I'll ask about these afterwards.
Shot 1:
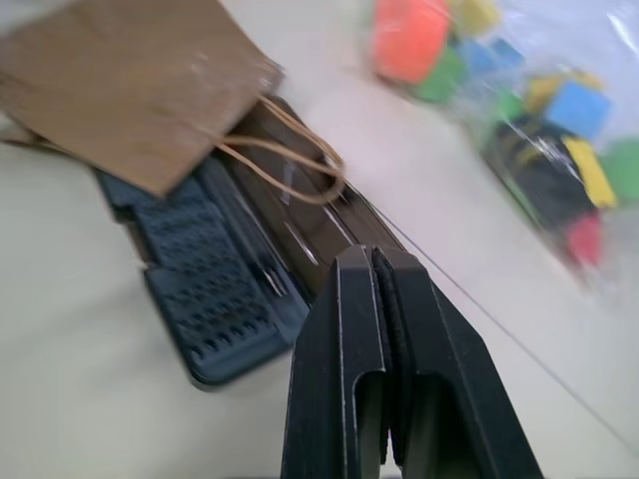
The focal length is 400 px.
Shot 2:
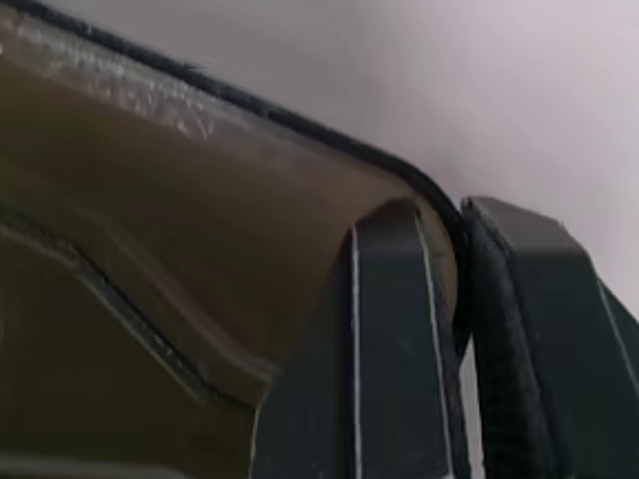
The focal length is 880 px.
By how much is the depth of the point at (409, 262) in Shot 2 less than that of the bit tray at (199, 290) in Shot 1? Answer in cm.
13.9 cm

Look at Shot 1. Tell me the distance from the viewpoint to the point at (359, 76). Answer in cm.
43.0 cm

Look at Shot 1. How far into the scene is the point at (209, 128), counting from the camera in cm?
25.9 cm

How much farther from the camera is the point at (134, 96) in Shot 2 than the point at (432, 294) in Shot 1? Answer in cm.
3.7 cm

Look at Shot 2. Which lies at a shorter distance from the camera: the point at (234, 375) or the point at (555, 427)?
the point at (555, 427)

